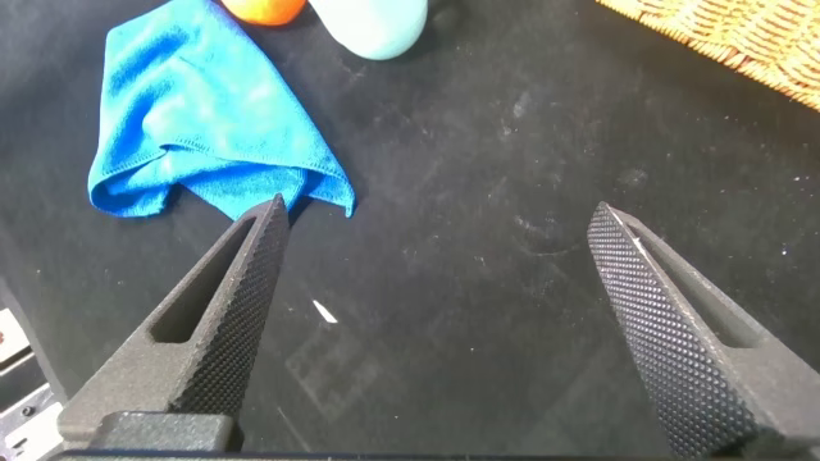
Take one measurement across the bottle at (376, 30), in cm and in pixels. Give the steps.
True size ≈ 6.3 cm
Edges: (328, 30), (422, 30)
Size in pixels = 422 - 328 = 94 px
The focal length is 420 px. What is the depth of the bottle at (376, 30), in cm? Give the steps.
Distance from the camera = focal length * true size / size in pixels = 420 * 6.3 / 94 = 28.1 cm
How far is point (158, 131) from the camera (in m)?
0.29
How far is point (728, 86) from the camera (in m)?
0.23
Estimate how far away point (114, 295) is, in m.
0.32
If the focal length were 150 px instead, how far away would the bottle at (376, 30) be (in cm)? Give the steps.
Distance from the camera = focal length * true size / size in pixels = 150 * 6.3 / 94 = 10.1 cm
